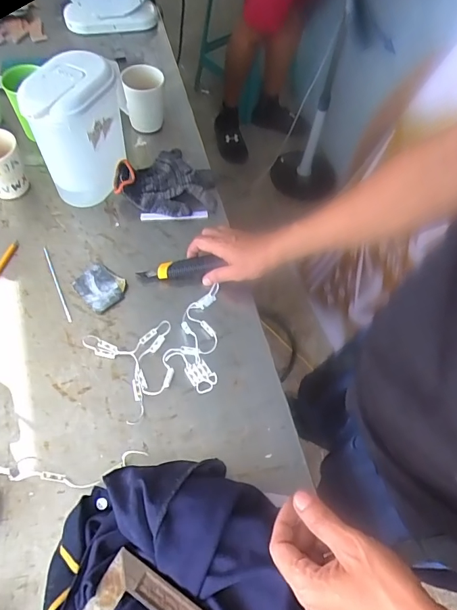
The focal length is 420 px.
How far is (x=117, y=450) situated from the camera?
1.685 ft

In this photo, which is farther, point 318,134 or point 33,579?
point 318,134

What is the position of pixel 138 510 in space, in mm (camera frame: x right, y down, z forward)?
(-92, 210, 431)

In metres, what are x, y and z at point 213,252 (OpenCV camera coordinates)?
(-0.021, -0.077, 0.617)

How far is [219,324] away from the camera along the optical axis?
1.963 ft

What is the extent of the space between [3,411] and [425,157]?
0.564 meters

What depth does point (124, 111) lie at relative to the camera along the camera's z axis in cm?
79.0

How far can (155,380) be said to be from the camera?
55.6cm

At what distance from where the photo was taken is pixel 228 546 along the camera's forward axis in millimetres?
427

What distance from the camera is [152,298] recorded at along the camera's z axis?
62.2 centimetres

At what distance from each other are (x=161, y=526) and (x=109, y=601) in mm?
83

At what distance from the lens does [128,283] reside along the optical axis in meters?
0.627

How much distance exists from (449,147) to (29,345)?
0.551 meters

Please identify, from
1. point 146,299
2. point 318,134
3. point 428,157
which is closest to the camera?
point 428,157

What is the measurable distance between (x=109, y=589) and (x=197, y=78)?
7.229ft

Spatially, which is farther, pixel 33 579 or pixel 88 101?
pixel 88 101

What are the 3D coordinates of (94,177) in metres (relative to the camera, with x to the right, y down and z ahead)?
(-0.212, -0.202, 0.669)

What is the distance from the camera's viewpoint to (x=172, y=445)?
51.9cm

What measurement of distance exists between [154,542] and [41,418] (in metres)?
0.217

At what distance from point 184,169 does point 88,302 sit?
0.290m

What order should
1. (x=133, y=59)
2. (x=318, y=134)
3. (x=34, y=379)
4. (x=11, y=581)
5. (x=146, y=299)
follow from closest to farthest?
(x=11, y=581) → (x=34, y=379) → (x=146, y=299) → (x=133, y=59) → (x=318, y=134)

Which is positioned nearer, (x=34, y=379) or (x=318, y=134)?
(x=34, y=379)

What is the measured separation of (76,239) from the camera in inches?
26.51
